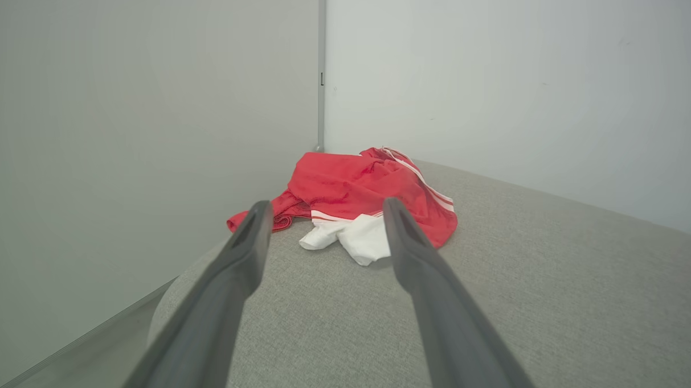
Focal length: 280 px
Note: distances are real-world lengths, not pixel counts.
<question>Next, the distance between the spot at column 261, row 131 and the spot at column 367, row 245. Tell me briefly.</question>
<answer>Around 508 mm, point to point.</answer>
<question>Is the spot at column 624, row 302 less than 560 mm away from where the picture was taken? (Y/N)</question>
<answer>Y</answer>
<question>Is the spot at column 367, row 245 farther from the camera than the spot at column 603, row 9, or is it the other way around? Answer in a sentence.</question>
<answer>The spot at column 603, row 9 is farther.</answer>
